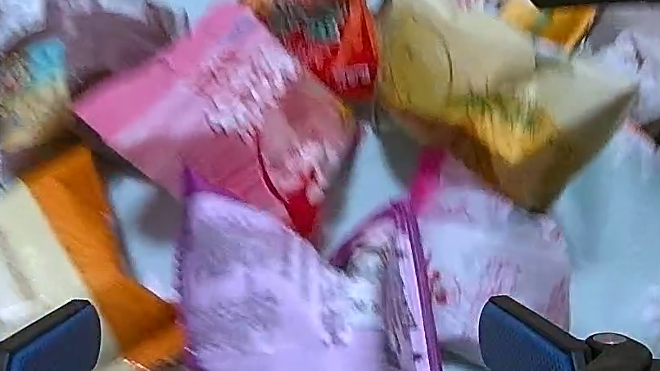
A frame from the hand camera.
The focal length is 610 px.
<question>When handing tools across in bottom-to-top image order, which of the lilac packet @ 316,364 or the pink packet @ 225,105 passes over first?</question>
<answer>the lilac packet</answer>
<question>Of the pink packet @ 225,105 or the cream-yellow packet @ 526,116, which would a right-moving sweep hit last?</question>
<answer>the cream-yellow packet</answer>
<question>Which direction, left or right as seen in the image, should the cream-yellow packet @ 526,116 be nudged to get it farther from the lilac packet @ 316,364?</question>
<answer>right</answer>
